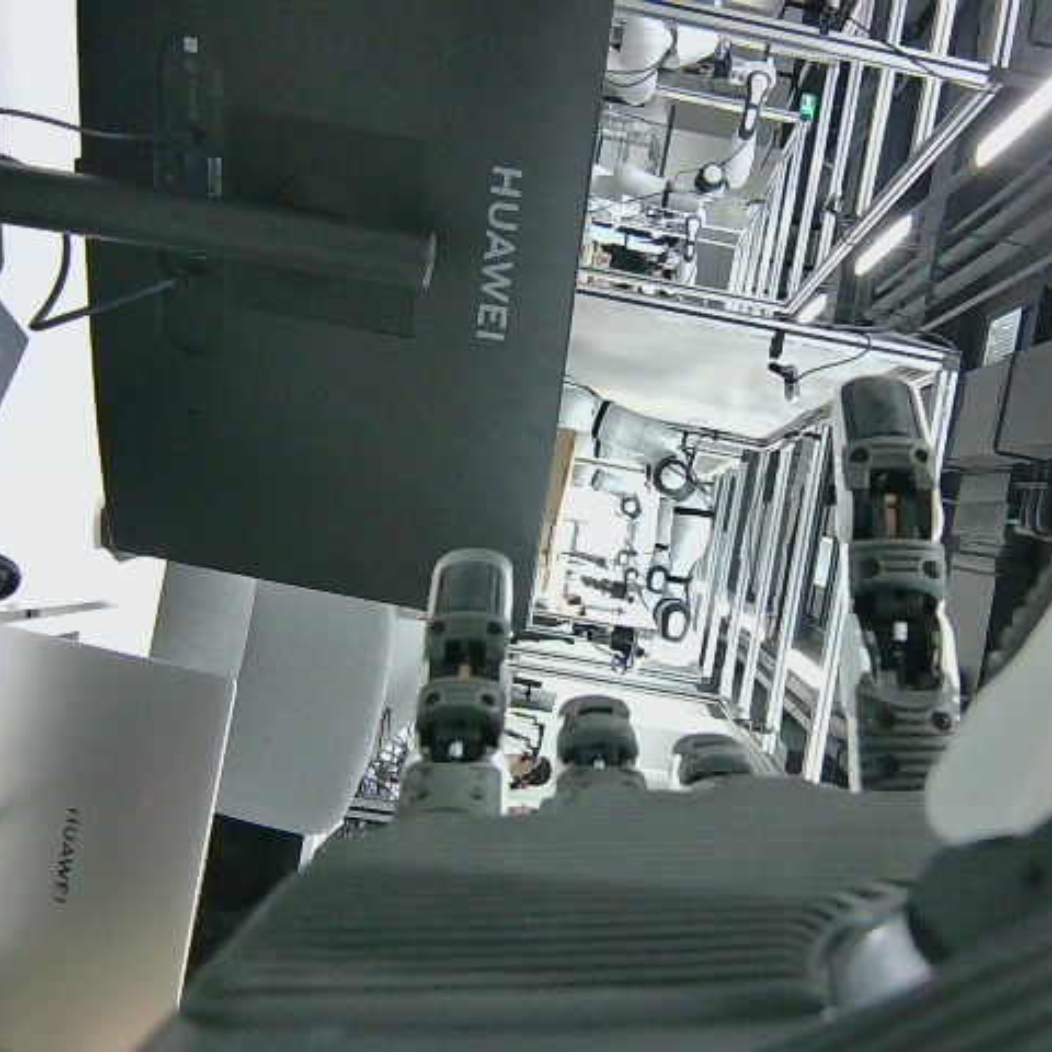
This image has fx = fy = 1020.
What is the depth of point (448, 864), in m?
0.101
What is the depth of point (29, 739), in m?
0.760
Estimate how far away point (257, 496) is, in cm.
72.2
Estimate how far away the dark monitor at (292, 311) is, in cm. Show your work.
Actual size ~ 30.6 cm
Edge pixels: (112, 311), (570, 311)
Apparent size = 570 - 112 = 458 px
Depth = focal length * actual size / apparent size = 1020 * 30.6 / 458 = 68.1 cm
